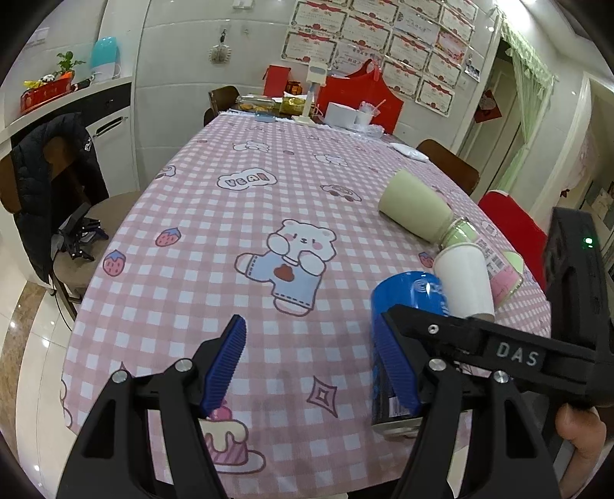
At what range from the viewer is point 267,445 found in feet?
0.366

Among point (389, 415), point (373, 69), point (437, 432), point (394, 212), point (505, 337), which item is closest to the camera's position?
point (437, 432)

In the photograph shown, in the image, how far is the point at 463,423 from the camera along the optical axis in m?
0.136

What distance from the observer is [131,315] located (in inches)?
5.86

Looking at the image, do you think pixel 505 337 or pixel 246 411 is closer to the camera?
pixel 505 337

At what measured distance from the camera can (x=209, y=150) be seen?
0.405 m

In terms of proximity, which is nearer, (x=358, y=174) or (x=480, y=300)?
(x=480, y=300)

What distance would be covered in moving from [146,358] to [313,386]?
0.125 m

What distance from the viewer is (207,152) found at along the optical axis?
1.301 ft

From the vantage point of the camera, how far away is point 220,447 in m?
0.102

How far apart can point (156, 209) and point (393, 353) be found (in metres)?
0.290

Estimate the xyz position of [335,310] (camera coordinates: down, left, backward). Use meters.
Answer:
(0.055, -0.026, -0.208)

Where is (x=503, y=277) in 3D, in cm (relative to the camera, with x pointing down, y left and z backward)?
(3.4, -25.4, -22.7)

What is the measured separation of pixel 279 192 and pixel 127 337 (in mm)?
274

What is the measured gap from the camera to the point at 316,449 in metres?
0.115

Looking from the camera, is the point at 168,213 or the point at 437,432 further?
the point at 168,213

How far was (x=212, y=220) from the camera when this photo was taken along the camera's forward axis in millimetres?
260

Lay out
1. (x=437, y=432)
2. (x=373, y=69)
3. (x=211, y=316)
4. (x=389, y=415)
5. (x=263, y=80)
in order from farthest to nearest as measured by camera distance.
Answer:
1. (x=263, y=80)
2. (x=373, y=69)
3. (x=211, y=316)
4. (x=389, y=415)
5. (x=437, y=432)

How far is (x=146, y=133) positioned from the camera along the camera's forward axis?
3.472 ft

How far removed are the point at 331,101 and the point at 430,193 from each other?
0.926m

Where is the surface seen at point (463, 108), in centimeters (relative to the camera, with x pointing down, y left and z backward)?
(-98.3, -107.1, -114.6)

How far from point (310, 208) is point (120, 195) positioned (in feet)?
2.918

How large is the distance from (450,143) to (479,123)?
93.5 cm
